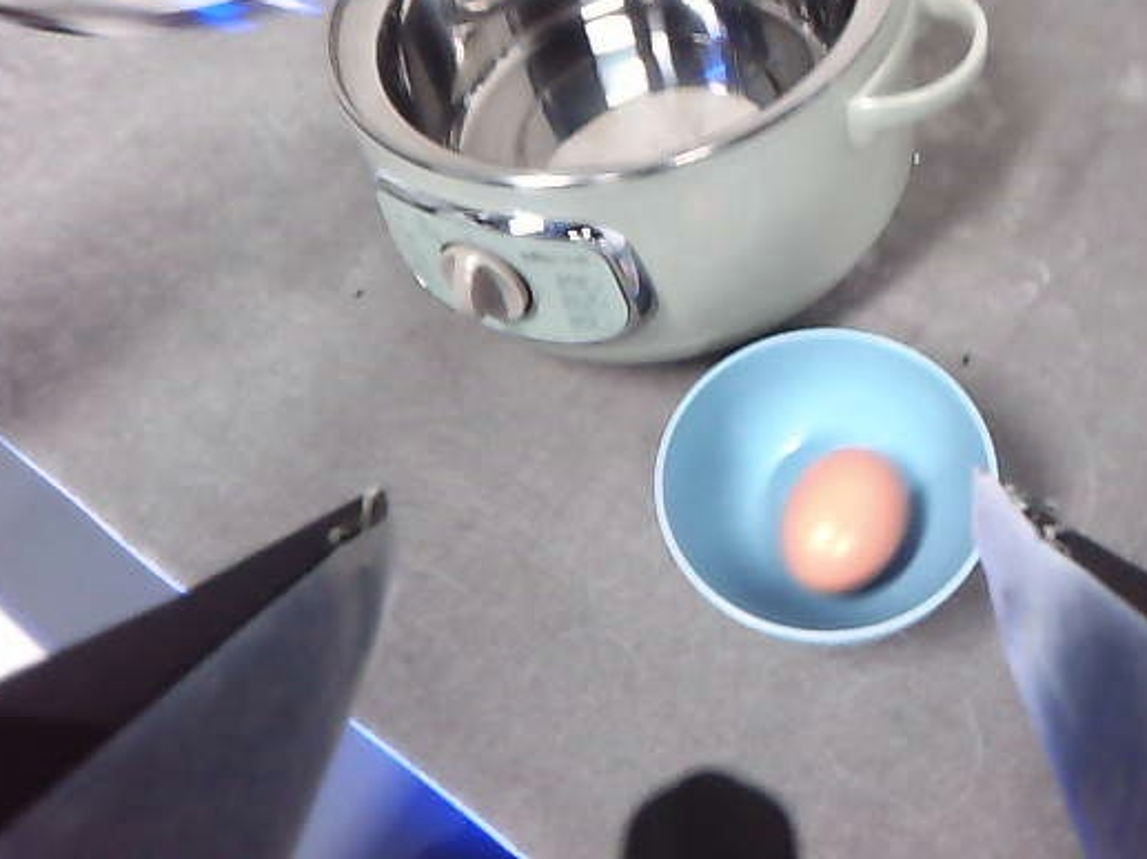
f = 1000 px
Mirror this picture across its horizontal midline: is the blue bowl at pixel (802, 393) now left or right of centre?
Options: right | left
right
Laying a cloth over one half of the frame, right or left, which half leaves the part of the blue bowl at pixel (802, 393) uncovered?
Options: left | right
left
